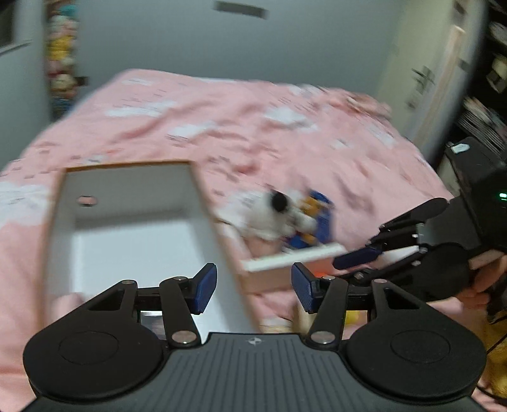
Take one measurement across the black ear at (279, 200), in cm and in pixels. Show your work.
Actual size: about 3.1 cm
Edges: (278, 212), (280, 192)
Size in pixels = sqrt((280 - 278)^2 + (212 - 192)^2) = 20 px
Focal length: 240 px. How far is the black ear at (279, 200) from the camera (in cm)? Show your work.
Depth = focal length * actual size / size in pixels = 240 * 3.1 / 20 = 37.2 cm
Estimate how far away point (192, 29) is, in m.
1.422
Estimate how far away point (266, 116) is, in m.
0.708
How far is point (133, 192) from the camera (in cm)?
34.7
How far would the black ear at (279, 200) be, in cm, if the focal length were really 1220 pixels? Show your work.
Depth = focal length * actual size / size in pixels = 1220 * 3.1 / 20 = 189.1 cm
